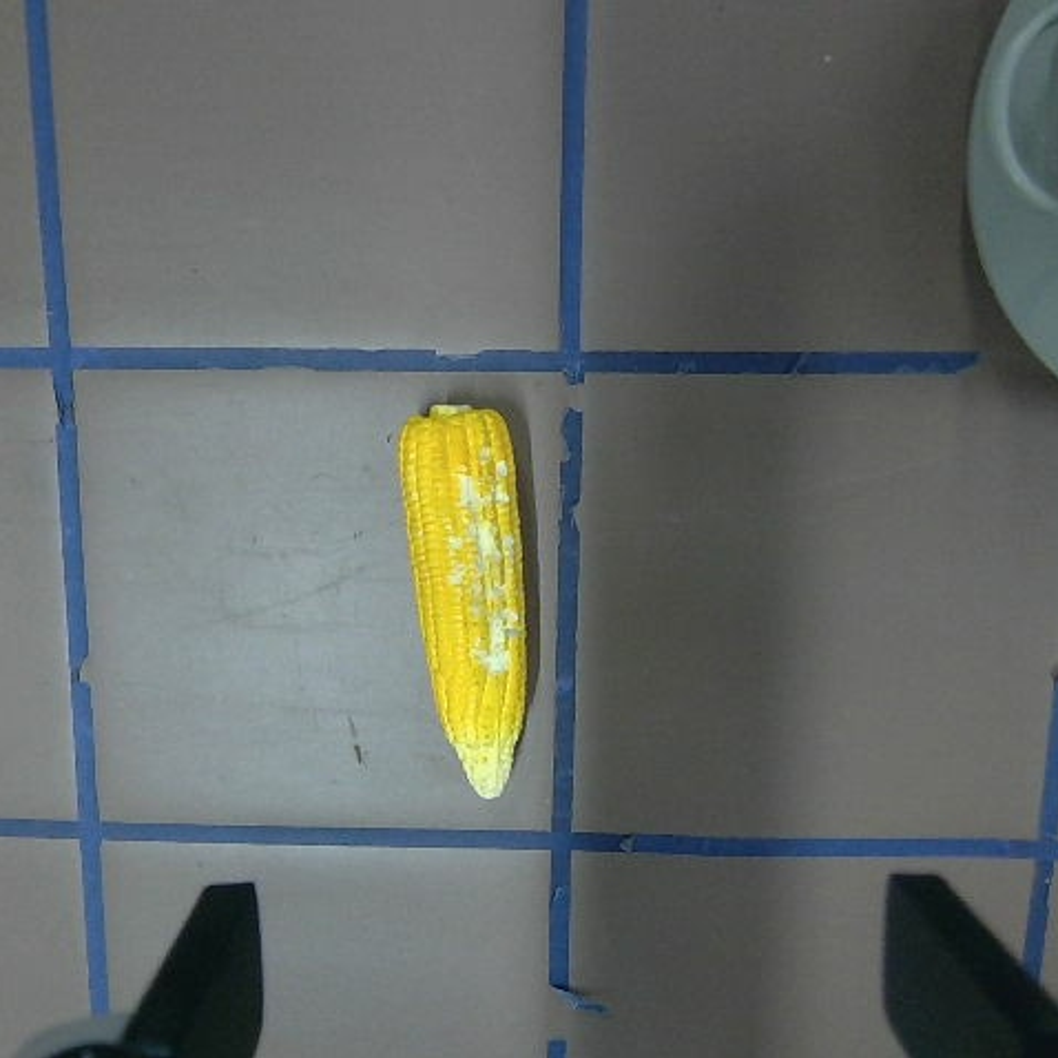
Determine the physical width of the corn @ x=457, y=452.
around 4.7 centimeters
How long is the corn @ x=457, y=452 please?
around 18.7 centimeters
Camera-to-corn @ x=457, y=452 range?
around 45.2 centimeters
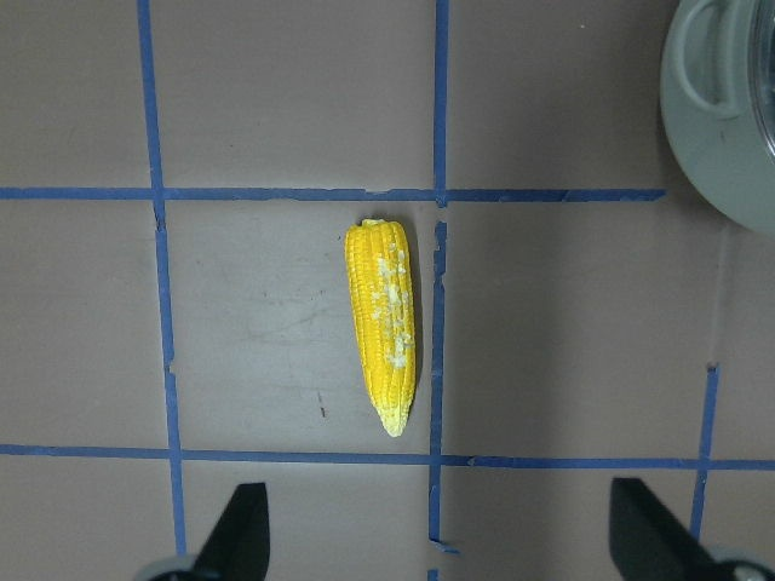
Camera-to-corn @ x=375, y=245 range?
around 44.6 centimeters
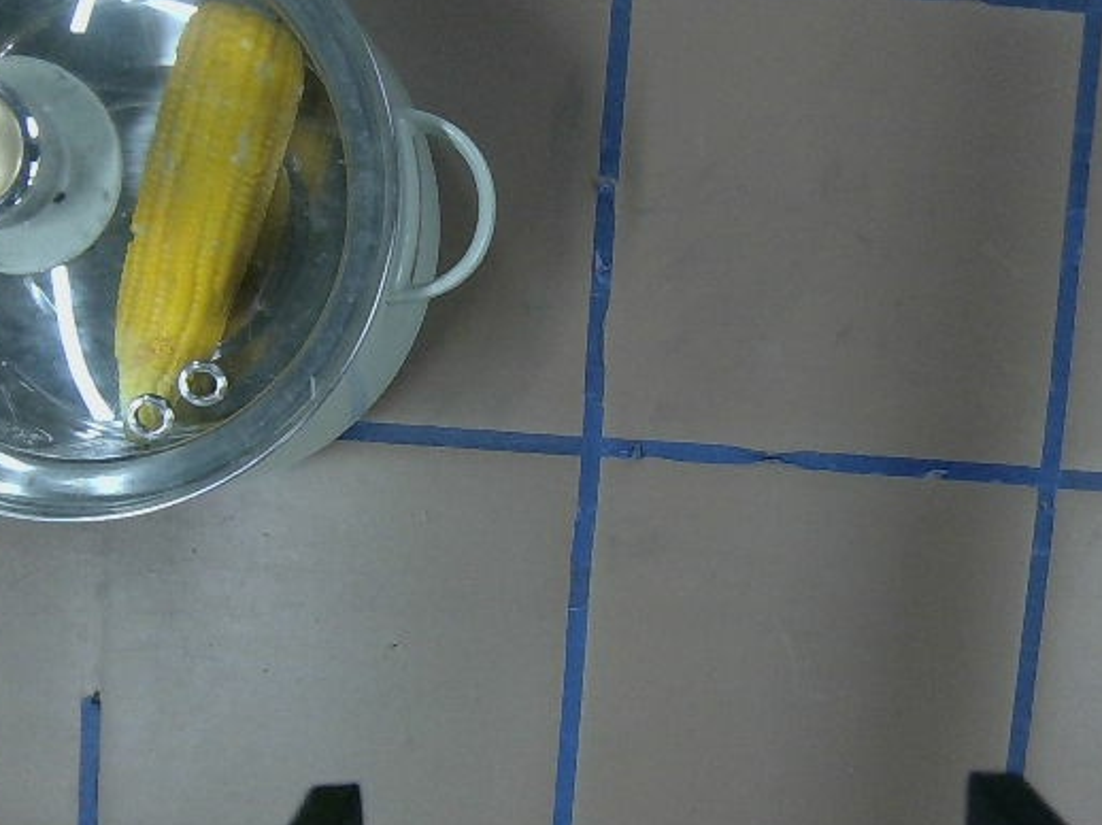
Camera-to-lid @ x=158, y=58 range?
around 44.0 centimeters
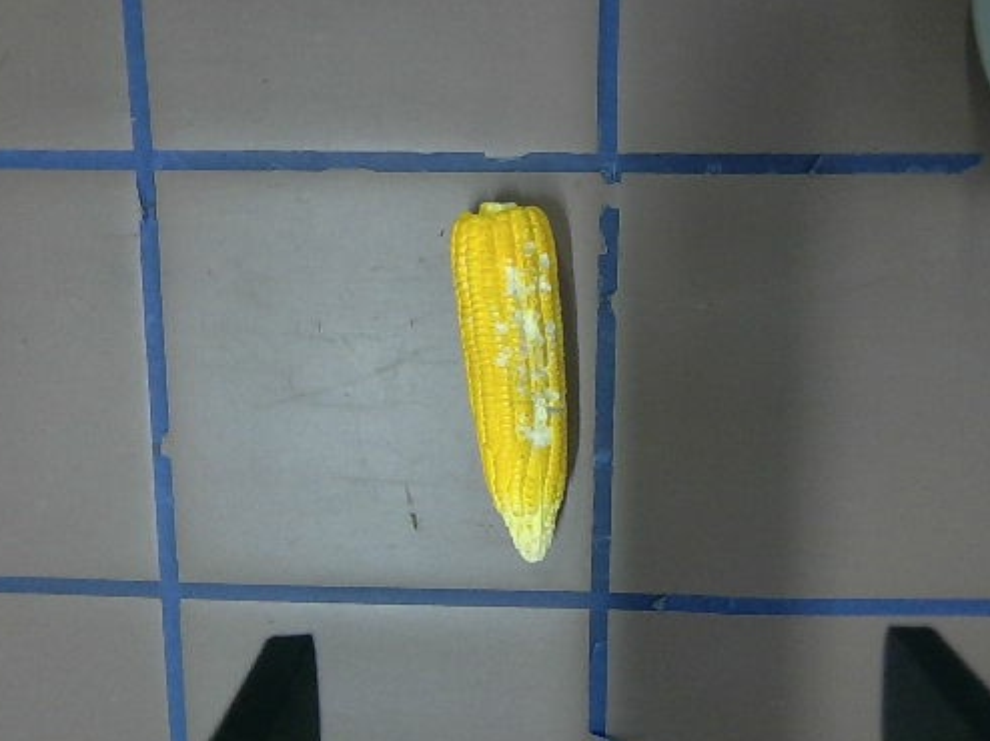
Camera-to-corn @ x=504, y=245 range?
around 44.8 centimeters
